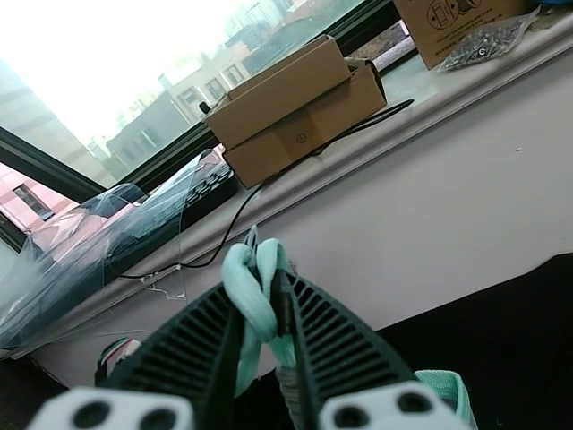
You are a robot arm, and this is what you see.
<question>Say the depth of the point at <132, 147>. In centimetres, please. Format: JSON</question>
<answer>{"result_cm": 93.7}</answer>
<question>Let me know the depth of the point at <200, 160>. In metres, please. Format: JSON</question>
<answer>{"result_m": 0.648}</answer>
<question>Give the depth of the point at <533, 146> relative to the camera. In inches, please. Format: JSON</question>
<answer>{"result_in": 17.1}</answer>
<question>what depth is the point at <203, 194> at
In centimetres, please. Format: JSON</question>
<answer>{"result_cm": 53.4}</answer>
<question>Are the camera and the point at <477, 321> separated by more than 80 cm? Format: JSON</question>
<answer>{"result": false}</answer>
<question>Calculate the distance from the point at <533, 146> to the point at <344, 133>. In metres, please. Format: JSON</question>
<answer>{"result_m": 0.203}</answer>
